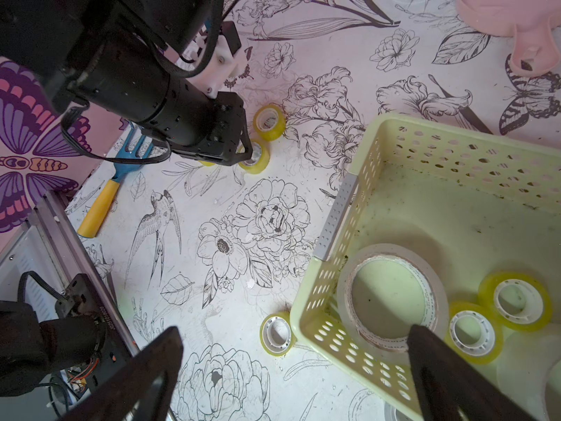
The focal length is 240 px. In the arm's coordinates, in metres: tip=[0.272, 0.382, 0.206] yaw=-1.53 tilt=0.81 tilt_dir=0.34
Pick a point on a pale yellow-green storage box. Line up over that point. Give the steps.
Pale yellow-green storage box: at (332, 328)
Going straight down, the gripper lands at: (341, 309)
Gap right in the picture ≈ -0.012 m
Gap up in the picture ≈ -0.019 m
Picture right, in the arm's axes = (cos(yaw), sin(yaw)) = (cos(-1.53), sin(-1.53)) = (0.041, -0.999)
Picture up, in the arm's axes = (-sin(yaw), cos(yaw)) = (0.999, 0.041)
Move = gap right × picture right + gap up × picture up = -0.012 × (0.041, -0.999) + (-0.019) × (0.999, 0.041) = (-0.019, 0.011) m
Goal = tip + move = (0.272, 0.382) + (-0.019, 0.011) = (0.253, 0.393) m
Distance to move = √((-0.019)² + 0.011²) = 0.022 m
Lined up to begin with (within 0.02 m)? 0.022 ≥ 0.02, so no
